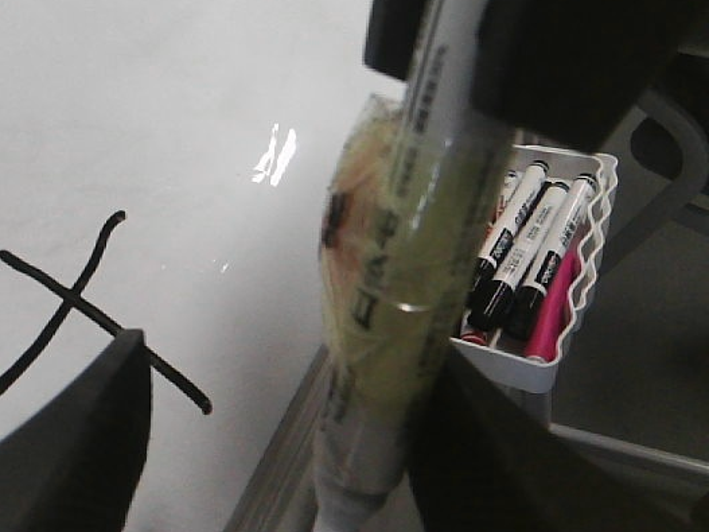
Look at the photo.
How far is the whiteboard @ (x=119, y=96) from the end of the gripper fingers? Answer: 11.7 cm
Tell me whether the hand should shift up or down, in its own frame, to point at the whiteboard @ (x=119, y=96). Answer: up
